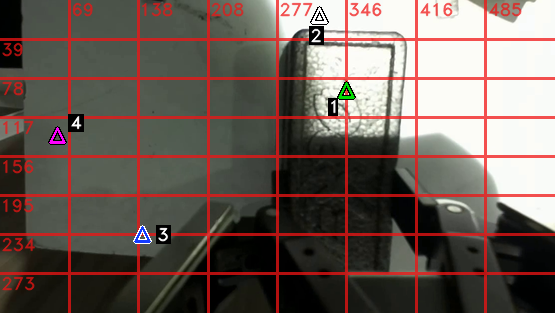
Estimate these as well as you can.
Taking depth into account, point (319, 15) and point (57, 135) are 15.4 centimetres apart.
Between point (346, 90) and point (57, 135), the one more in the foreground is point (346, 90).
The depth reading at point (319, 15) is 17.9 centimetres.
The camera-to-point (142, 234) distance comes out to 19.8 centimetres.
